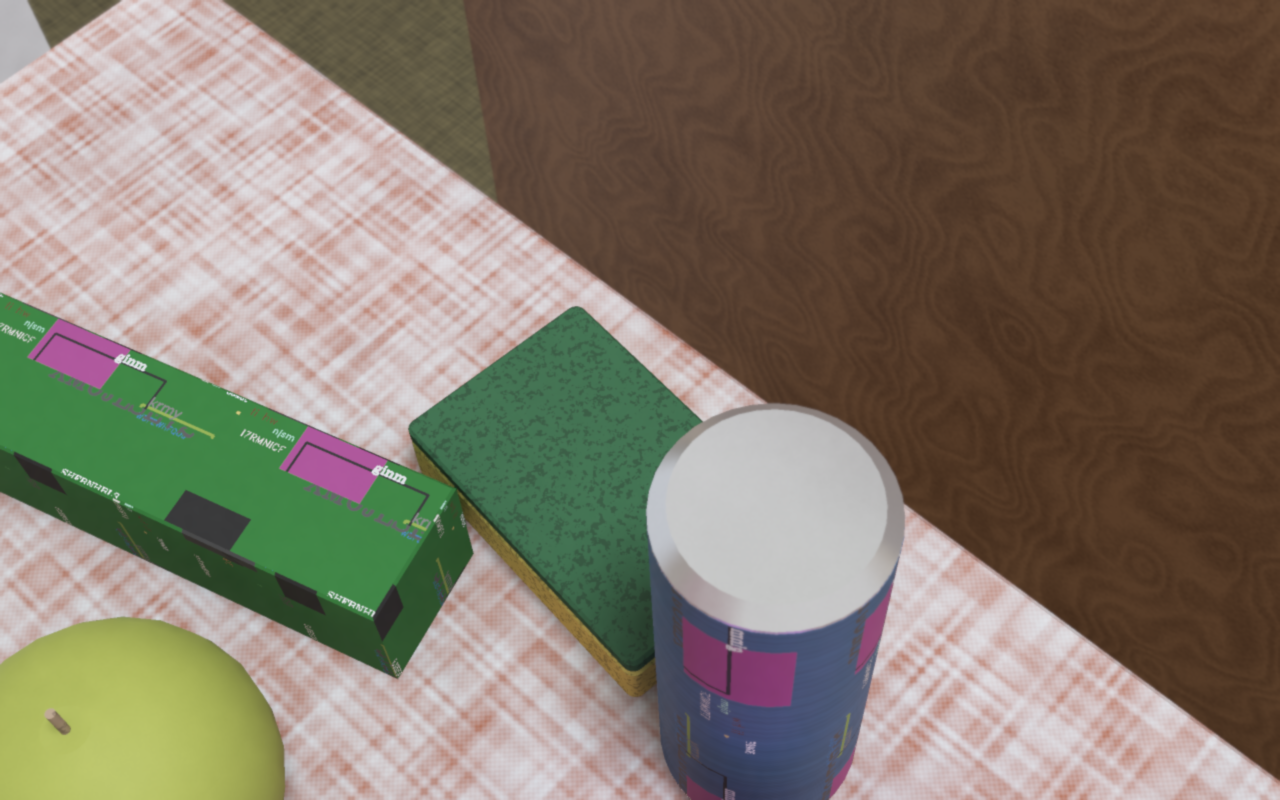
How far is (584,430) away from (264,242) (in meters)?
0.144

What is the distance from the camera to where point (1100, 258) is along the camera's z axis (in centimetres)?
56.8

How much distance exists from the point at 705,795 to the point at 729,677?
0.086 metres

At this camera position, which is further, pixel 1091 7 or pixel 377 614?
pixel 1091 7

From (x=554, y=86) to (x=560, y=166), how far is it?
0.060 m

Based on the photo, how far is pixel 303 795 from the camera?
17.26 inches

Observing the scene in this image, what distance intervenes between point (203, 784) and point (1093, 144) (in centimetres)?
34.2

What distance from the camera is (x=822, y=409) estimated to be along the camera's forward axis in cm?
79.4

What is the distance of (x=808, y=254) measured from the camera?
706mm

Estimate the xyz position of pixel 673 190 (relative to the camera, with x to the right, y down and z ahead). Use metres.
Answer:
(0.016, -0.097, 0.754)

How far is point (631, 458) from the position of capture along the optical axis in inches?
18.16

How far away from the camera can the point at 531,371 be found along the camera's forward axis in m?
0.478

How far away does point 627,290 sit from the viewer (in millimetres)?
862

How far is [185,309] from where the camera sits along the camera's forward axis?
525mm

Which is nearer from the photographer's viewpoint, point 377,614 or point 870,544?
point 870,544

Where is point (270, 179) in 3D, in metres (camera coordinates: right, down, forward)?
(-0.126, -0.075, 0.553)

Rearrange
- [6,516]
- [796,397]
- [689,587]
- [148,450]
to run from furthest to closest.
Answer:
[796,397]
[6,516]
[148,450]
[689,587]
